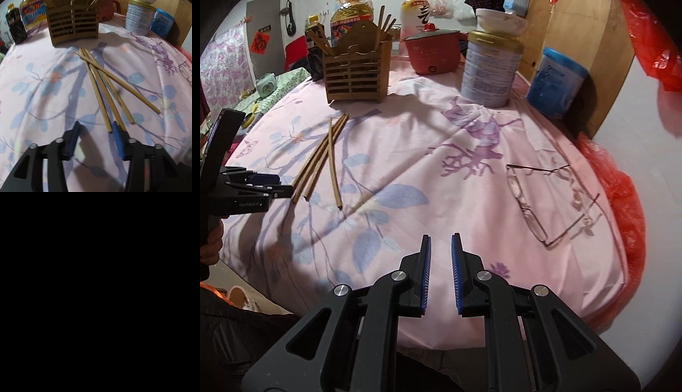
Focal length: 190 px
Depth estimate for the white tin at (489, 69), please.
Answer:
323 mm
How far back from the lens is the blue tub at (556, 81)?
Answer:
321 mm
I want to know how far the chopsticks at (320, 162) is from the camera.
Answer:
244 mm
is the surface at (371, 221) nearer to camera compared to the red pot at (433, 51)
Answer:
yep
